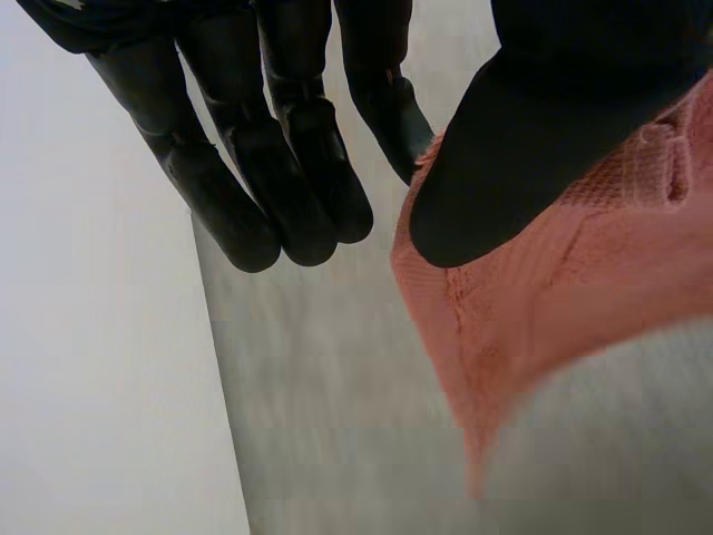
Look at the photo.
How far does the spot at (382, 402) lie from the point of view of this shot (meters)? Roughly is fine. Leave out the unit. 0.52
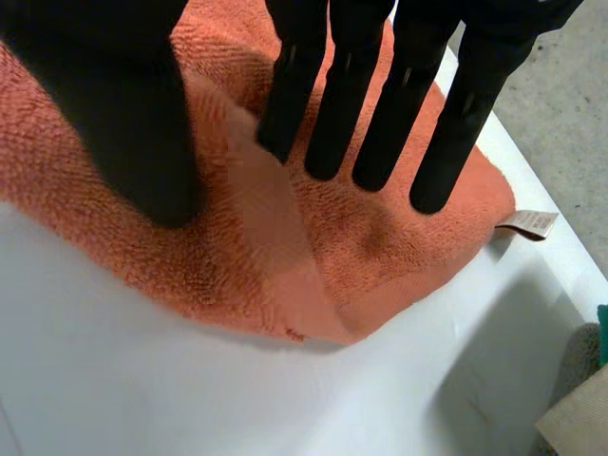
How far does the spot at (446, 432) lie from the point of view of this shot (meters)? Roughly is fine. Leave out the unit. 0.16
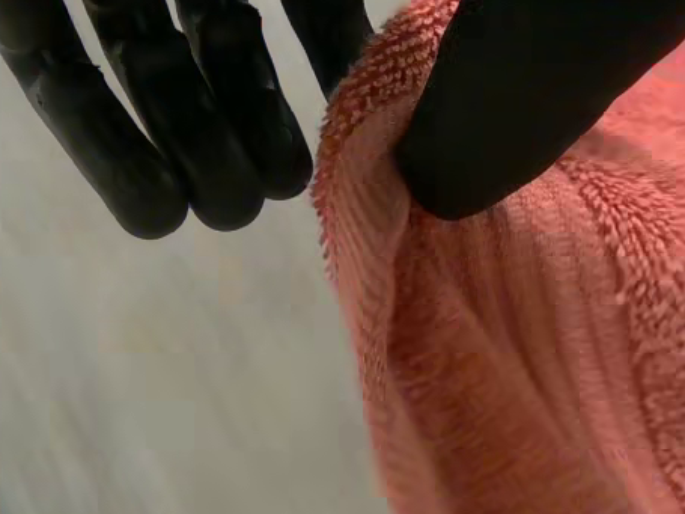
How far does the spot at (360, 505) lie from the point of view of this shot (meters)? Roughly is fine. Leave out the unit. 0.50
